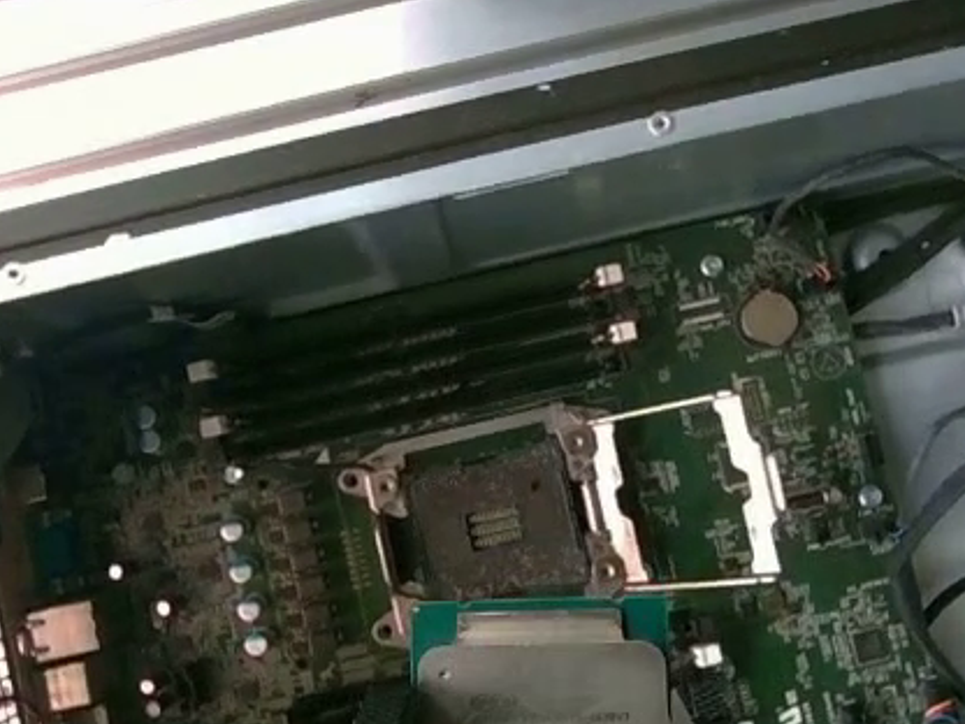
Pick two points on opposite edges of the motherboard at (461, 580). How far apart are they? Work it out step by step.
Physical span ≈ 28.3 cm
Edges: (106, 645), (889, 504)
Span in pixels = √((889 − 106)² + (645 − 504)²) = 796 px
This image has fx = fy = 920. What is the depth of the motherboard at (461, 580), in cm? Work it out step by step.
Distance = focal length × physical span / span in pixels = 920 × 28.3 / 796 = 32.7 cm
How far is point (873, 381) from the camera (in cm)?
34.8
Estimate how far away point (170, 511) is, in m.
0.336
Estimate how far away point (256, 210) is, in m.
0.189
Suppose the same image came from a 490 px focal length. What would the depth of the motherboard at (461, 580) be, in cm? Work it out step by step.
Distance = focal length × physical span / span in pixels = 490 × 28.3 / 796 = 17.4 cm
